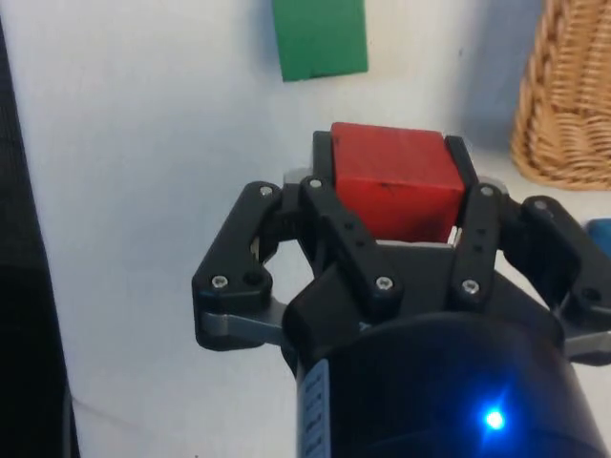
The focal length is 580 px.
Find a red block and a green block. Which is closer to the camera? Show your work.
Red block: pixel (410, 197), depth ≈ 18.8 cm
Green block: pixel (321, 35), depth ≈ 32.1 cm
Depths: 18.8 < 32.1
Closer to the camera: red block
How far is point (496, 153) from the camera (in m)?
0.412
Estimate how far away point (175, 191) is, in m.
0.433
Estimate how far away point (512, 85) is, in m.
0.386
